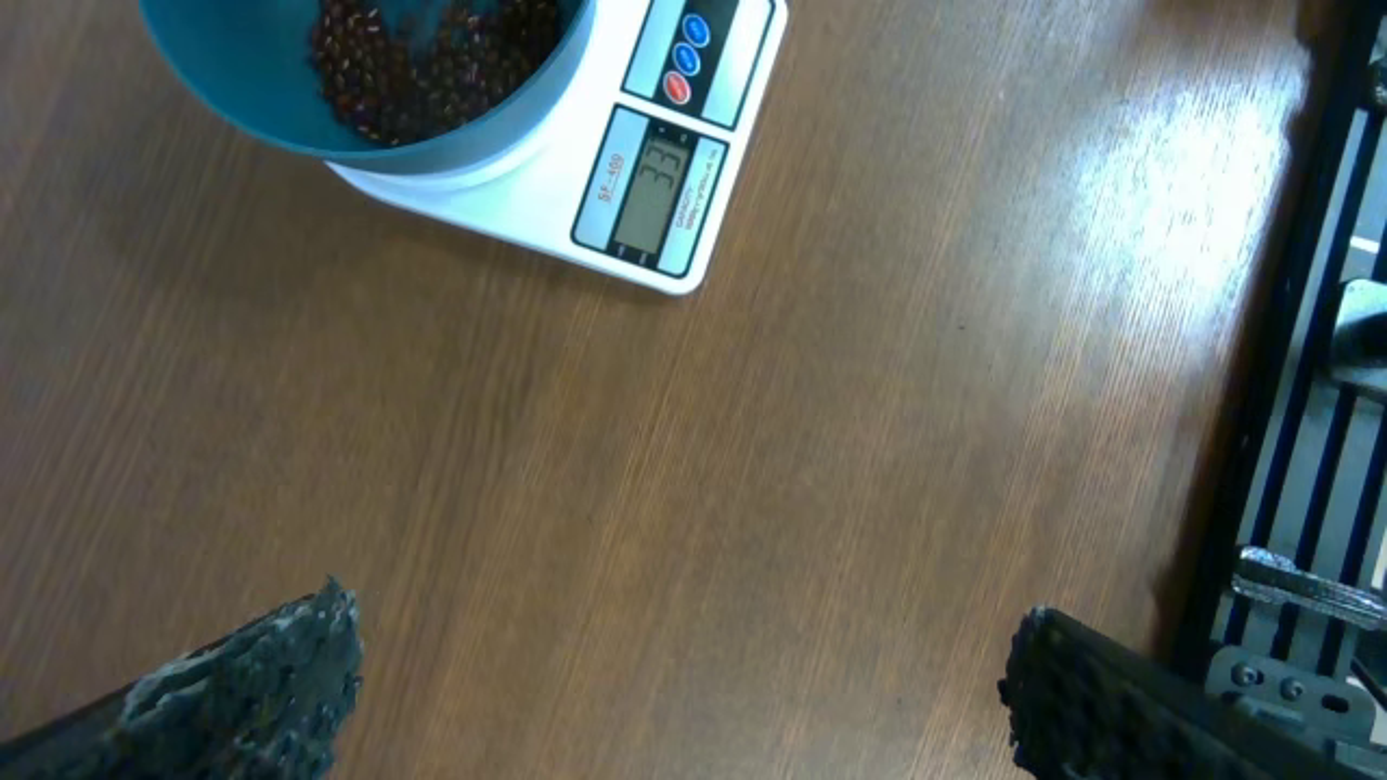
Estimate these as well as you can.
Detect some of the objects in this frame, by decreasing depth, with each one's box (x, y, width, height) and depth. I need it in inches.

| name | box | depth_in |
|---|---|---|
| white digital kitchen scale | [332, 0, 457, 295] | 12.6 |
| black metal rack | [1172, 2, 215, 683] | 12.1 |
| blue bowl | [141, 0, 453, 173] | 10.8 |

